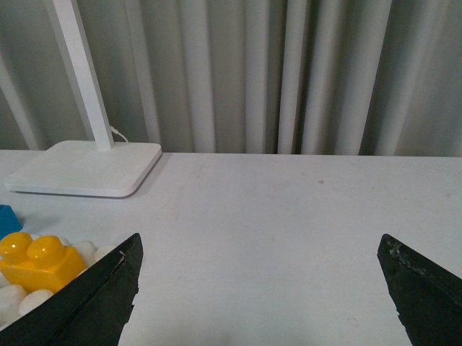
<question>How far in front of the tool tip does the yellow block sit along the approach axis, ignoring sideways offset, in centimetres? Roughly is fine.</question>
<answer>9 cm</answer>
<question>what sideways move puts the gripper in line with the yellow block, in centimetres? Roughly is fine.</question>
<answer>left 17 cm</answer>
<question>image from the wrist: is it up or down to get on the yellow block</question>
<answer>down</answer>
